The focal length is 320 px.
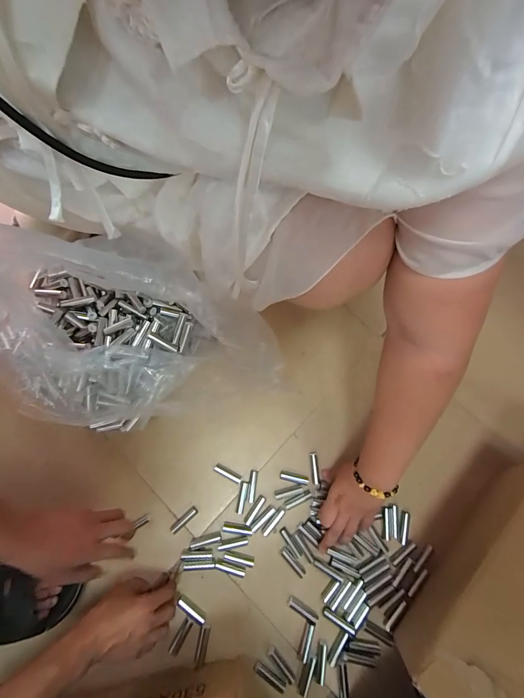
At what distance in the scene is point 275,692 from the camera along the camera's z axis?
0.460m

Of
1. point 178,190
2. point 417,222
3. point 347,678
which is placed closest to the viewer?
point 417,222

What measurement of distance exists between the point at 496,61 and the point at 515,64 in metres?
0.013

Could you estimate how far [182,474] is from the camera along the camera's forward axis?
56.1cm

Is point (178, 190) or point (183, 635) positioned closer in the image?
point (178, 190)

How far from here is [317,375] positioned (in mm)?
601

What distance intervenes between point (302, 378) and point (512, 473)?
14.05 inches

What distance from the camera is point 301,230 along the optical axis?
9.91 inches

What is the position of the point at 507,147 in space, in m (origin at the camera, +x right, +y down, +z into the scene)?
(0.124, -0.102, 0.160)

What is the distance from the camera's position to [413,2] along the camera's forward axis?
4.42 inches

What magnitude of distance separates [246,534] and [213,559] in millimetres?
63

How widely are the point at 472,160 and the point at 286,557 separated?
0.563 m

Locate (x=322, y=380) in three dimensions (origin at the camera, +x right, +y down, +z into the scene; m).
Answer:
(0.114, 0.060, 0.598)

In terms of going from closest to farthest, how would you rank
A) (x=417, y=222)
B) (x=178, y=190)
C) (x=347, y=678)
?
(x=417, y=222) < (x=178, y=190) < (x=347, y=678)

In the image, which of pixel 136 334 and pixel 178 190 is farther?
pixel 136 334

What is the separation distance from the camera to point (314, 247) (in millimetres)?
252

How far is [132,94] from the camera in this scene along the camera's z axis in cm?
16.9

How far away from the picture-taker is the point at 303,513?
21.01 inches

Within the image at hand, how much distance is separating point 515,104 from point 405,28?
3.15 inches

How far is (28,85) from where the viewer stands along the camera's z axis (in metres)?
0.154

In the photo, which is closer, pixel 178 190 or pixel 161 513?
pixel 178 190

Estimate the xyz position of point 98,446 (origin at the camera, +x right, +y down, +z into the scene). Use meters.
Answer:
(-0.286, 0.170, 0.554)

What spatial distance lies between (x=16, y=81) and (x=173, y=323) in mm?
380
